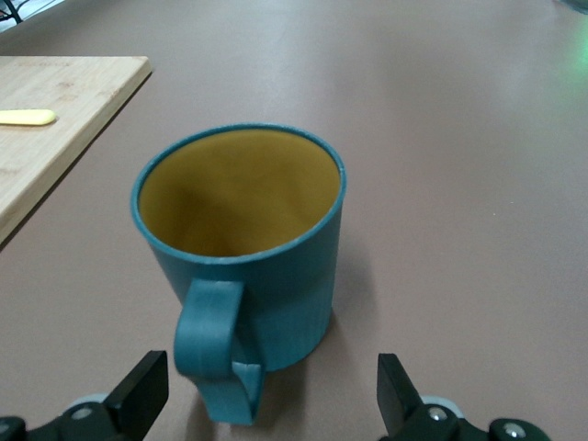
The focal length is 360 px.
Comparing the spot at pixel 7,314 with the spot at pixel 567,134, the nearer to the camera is the spot at pixel 7,314.
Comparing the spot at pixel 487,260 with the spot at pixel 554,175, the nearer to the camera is the spot at pixel 487,260.
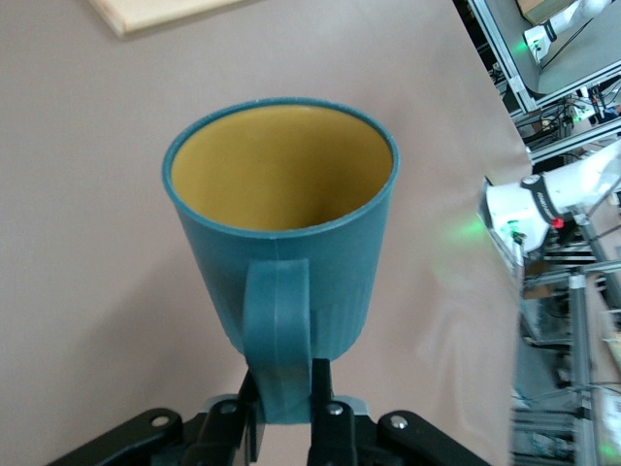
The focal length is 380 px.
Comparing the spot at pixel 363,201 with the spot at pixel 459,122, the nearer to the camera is the spot at pixel 363,201.
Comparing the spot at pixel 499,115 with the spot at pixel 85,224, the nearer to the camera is the spot at pixel 85,224.
